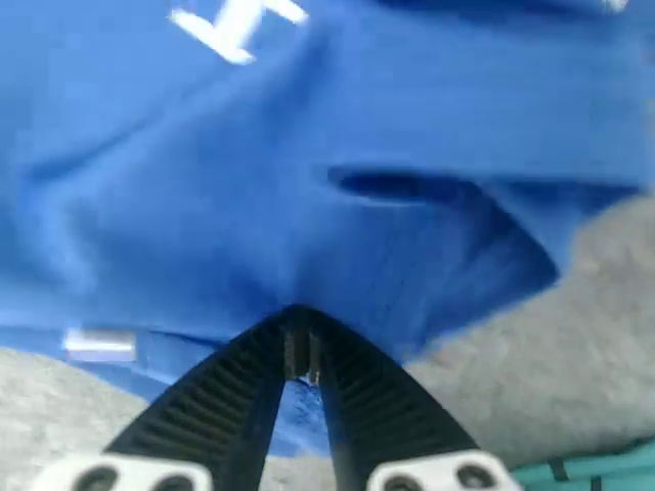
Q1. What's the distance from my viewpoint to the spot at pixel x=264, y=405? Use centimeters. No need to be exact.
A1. 10 cm

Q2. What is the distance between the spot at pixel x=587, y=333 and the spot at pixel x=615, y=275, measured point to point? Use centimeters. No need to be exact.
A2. 2 cm

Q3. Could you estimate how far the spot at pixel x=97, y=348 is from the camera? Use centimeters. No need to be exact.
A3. 15 cm

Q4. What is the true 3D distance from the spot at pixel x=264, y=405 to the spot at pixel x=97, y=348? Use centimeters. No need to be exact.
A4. 8 cm

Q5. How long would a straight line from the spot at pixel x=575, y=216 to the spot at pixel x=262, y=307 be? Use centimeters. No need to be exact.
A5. 9 cm

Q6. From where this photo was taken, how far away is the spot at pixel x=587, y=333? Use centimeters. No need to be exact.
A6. 14 cm

